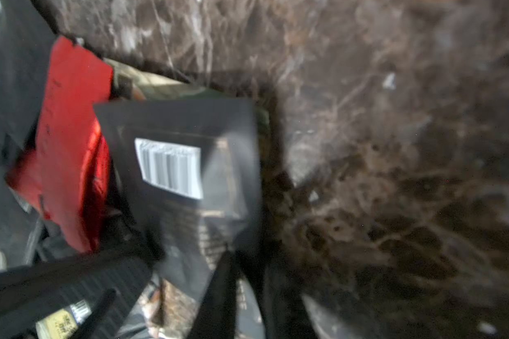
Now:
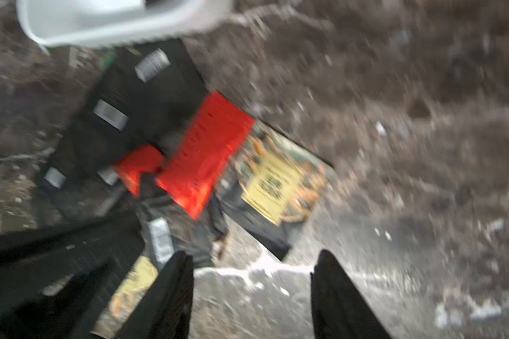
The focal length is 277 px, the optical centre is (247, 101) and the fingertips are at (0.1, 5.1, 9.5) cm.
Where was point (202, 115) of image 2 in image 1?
[49, 90]
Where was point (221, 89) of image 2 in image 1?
[72, 22]
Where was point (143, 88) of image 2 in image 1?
out of view
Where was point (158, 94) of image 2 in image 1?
[5, 67]
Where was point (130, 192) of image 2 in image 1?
[47, 222]
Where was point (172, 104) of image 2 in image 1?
[21, 76]
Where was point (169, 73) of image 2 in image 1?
[5, 23]
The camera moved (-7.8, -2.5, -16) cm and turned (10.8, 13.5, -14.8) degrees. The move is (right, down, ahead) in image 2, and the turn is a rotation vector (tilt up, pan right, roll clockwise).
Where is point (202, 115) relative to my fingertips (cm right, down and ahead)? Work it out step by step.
Match in image 1: (49, 90)
Lens distortion: small
Corrected for the turn = (49, 90) rotated by (-10.8, -13.5, 14.8) degrees = (-64, 74)
Shift in x = -64 - 202 = -266 px
Pixels from centre = -64 - 247 = -311 px
Depth = (focal length * move right - pixels from centre * move ahead) / shift = (277 * (-7.8) - (-311) * (-16)) / (-266) = (-2160.6 - 4976) / (-266) = -7136.6 / (-266) = 26.8 cm
Right of the camera = (x - centre x) * depth / focal length = (202 - 247) * 26.8 / 277 = -4.4 cm
Down from the camera = (y - centre y) * depth / focal length = (115 - 101) * 26.8 / 277 = 1.4 cm
Offset = (right, down, depth) - fingertips = (-4.4, 1.4, 26.8) - (0.1, 5.1, 9.5) = (-4.5, -3.7, 17.3) cm
Is that point where the fingertips would close? no
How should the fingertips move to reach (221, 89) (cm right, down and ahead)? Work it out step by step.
Match in image 1: (72, 22)
Lens distortion: small
Corrected for the turn = (72, 22) rotated by (-10.8, -13.5, 14.8) degrees = (3, 10)
Shift in x = 3 - 221 = -218 px
Pixels from centre = 3 - 247 = -244 px
Depth = (focal length * move right - pixels from centre * move ahead) / shift = (277 * (-7.8) - (-244) * (-16)) / (-218) = (-2160.6 - 3904) / (-218) = -6064.6 / (-218) = 27.8 cm
Right of the camera = (x - centre x) * depth / focal length = (221 - 247) * 27.8 / 277 = -2.6 cm
Down from the camera = (y - centre y) * depth / focal length = (89 - 101) * 27.8 / 277 = -1.2 cm
Offset = (right, down, depth) - fingertips = (-2.6, -1.2, 27.8) - (0.1, 5.1, 9.5) = (-2.7, -6.3, 18.3) cm
Is that point where the fingertips would close? no
